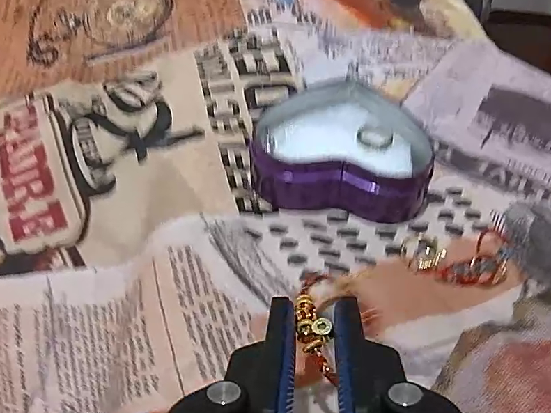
For this image, determine the depth of the newspaper-print blanket near 51,306. I need it in mm. No need to be exact. Answer in a sentence.

Along the camera's viewing axis, the newspaper-print blanket near 51,306 is 180 mm out.

teleop here, will the tin near 339,162 fit between the pads at 50 mm open? Yes or no?

no

Need depth of the tin near 339,162 from the camera. I need it in mm. No need to be exact. Answer in a sentence.

From the viewpoint of this photo, the tin near 339,162 is 215 mm away.

